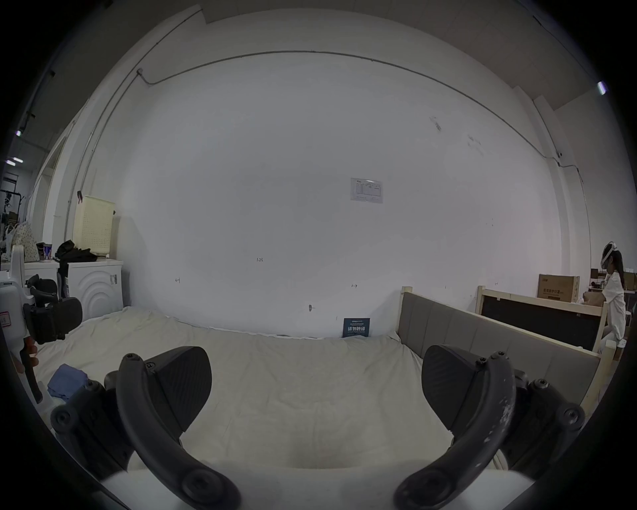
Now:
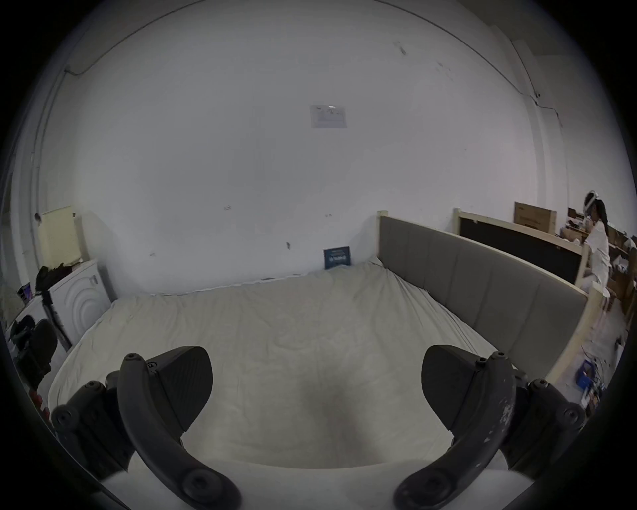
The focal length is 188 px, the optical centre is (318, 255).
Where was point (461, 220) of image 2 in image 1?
[484, 298]
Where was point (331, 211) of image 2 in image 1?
[357, 282]
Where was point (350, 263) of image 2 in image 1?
[368, 334]
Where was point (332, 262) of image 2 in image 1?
[350, 332]
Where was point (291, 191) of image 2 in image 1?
[322, 257]
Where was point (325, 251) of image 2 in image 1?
[346, 320]
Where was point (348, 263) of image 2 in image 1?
[366, 335]
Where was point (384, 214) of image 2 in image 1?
[408, 290]
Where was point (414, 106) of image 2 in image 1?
[446, 183]
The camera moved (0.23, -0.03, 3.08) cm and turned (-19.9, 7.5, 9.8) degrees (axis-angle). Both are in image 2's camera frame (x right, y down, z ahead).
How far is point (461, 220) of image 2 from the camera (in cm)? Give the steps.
Match in image 1: (484, 298)
Lens distortion: too large to triangulate
Estimated depth ≈ 133.4 cm
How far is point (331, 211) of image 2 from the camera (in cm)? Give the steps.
Match in image 1: (357, 282)
Lens distortion: small
With the camera's turn undone = (357, 282) rotated by (19.9, -7.5, -9.8) degrees = (331, 211)
Disparity in x = 331 - 331 = 0 px, too small to triangulate
Estimated depth ≈ 116.5 cm
